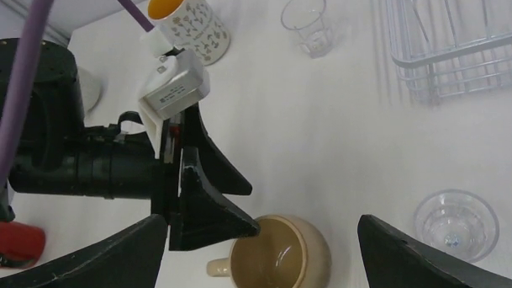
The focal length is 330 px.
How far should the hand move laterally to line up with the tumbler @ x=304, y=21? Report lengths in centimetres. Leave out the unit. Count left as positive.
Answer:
-5.6
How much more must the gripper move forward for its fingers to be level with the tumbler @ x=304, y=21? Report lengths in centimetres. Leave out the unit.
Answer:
38.4
